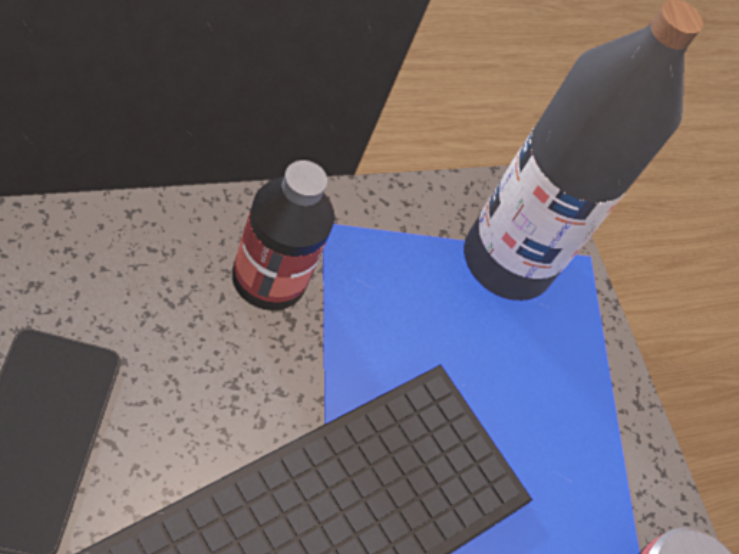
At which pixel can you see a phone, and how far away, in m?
(30, 447), 0.737 m

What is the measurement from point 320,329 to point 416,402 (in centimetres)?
10.0

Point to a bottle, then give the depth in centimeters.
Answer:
(283,238), 76.6 centimeters

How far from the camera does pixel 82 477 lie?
2.420 feet

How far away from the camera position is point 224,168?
1.489m

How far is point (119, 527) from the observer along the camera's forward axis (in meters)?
0.733

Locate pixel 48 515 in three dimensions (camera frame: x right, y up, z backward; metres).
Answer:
(-0.214, -0.159, -0.717)

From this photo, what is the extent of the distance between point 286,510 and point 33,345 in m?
0.219

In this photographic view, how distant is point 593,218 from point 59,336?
0.412 metres

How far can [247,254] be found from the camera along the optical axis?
80.6 centimetres

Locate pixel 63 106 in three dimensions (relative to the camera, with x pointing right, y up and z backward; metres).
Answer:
(-0.368, 0.206, -1.289)

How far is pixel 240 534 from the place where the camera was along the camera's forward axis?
28.83 inches

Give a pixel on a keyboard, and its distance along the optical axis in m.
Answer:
(299,524), 0.747 m

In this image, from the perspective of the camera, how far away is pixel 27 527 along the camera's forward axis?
71.0cm

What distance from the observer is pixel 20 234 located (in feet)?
2.712

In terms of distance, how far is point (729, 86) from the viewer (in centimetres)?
242.6
